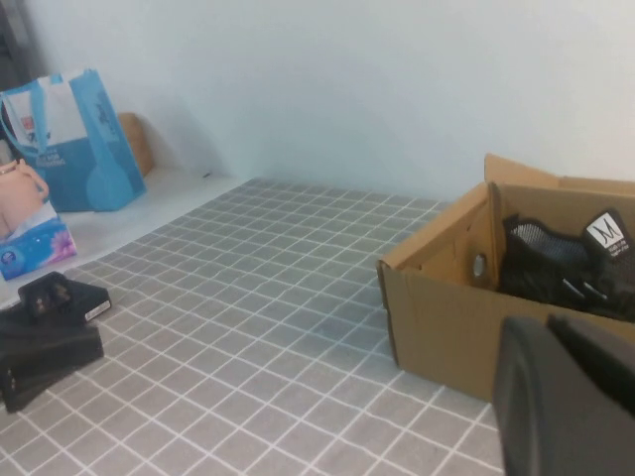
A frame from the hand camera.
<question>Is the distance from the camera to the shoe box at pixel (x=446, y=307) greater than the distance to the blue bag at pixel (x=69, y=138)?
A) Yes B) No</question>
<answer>B) No</answer>
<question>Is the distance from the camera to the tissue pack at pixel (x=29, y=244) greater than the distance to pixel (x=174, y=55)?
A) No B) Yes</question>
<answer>A) No</answer>
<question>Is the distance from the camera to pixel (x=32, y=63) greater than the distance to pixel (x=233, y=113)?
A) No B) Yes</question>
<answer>B) Yes</answer>
